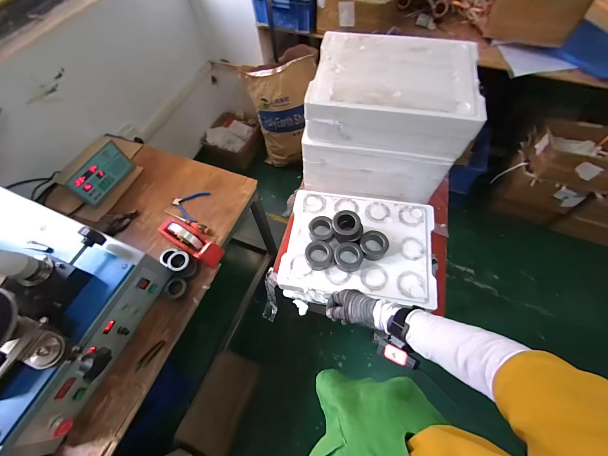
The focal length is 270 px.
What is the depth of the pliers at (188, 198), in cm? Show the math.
Edges: (172, 203), (210, 193)
Physical span parallel to the image plane ~ 15.0 cm
Apparent span = sqrt((210 - 172)**2 + (203 - 193)**2) = 39 px
Depth = focal length * physical span / apparent span = 270 * 15.0 / 39 = 103.8 cm
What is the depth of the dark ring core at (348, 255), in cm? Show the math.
Edges: (348, 242), (348, 272)
Physical span parallel to the image plane ~ 7.5 cm
Apparent span = 272 - 242 = 30 px
Depth = focal length * physical span / apparent span = 270 * 7.5 / 30 = 67.5 cm
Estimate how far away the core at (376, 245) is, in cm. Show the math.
Edges: (374, 230), (374, 260)
Physical span parallel to the image plane ~ 7.7 cm
Apparent span = 260 - 230 = 30 px
Depth = focal length * physical span / apparent span = 270 * 7.7 / 30 = 69.3 cm
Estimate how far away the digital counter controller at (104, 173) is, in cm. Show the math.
Edges: (79, 197), (123, 153)
Physical span parallel to the image plane ~ 24.0 cm
Apparent span = sqrt((123 - 79)**2 + (197 - 153)**2) = 62 px
Depth = focal length * physical span / apparent span = 270 * 24.0 / 62 = 104.5 cm
